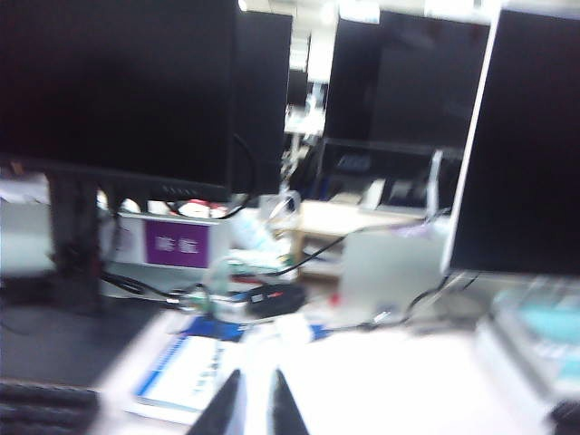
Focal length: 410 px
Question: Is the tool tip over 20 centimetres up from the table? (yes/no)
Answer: Yes.

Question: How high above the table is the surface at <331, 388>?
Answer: ~0.0 centimetres.

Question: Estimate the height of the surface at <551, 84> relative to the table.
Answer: ~40.8 centimetres.

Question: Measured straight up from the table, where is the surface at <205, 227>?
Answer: ~13.9 centimetres.

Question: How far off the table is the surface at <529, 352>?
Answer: ~6.8 centimetres.

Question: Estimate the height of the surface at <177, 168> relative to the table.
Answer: ~27.2 centimetres.

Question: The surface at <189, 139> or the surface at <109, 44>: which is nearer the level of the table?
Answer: The surface at <189, 139>.

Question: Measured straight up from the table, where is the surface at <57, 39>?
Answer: ~40.0 centimetres.

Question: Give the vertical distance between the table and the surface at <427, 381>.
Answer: ~0.0 centimetres.

